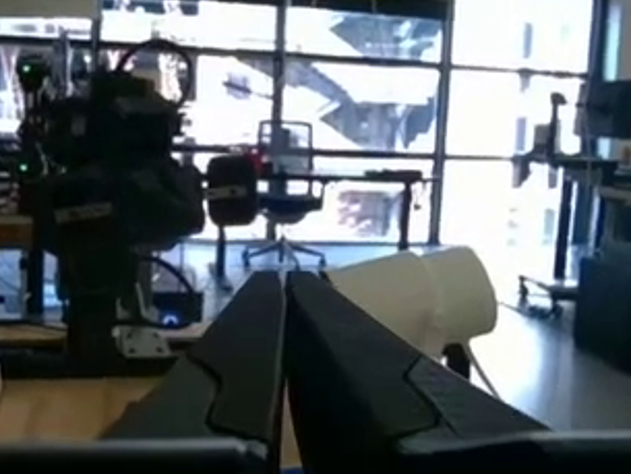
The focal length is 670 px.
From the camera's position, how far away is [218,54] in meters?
4.445

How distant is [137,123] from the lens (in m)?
0.542

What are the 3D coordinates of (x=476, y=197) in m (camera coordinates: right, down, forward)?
(1.128, -0.288, 4.981)

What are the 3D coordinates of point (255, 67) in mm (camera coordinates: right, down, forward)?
(-415, -1154, 4522)

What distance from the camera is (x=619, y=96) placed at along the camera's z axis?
381.2cm

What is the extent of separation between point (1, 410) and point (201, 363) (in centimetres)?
63.5

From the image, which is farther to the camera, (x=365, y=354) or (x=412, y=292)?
(x=412, y=292)

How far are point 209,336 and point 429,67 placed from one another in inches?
194.18

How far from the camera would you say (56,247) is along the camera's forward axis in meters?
0.500

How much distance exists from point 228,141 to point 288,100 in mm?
502

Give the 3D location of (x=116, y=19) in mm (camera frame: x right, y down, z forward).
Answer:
(-1310, -1431, 4251)

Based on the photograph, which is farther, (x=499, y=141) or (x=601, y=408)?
(x=499, y=141)

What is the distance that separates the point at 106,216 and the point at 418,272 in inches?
11.97

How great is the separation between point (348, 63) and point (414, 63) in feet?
1.552

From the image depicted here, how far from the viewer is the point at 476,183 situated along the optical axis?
4966mm

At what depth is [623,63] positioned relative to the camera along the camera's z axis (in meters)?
4.644

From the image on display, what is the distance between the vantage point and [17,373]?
69.8 cm

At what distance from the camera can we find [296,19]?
455.1 centimetres

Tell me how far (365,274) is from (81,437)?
29.7 cm

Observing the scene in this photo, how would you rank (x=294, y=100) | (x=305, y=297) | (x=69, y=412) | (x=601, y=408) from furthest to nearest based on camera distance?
(x=294, y=100)
(x=601, y=408)
(x=69, y=412)
(x=305, y=297)

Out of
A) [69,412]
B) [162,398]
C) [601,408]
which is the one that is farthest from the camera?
[601,408]

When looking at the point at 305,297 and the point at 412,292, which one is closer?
the point at 305,297

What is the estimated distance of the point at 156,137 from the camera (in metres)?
0.549
